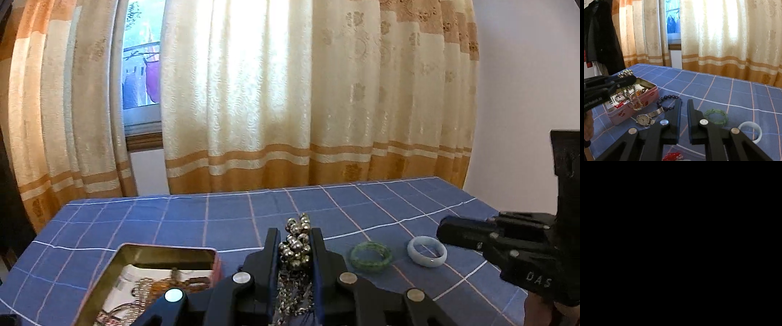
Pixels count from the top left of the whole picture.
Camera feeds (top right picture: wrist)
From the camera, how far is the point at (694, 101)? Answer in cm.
34.2 cm.
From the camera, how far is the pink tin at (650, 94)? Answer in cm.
33.1 cm.
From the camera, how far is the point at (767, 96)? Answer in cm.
30.6 cm.
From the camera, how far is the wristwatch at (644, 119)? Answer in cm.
25.7 cm.
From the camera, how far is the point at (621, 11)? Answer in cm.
91.0 cm.
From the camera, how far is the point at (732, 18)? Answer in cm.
59.6 cm.
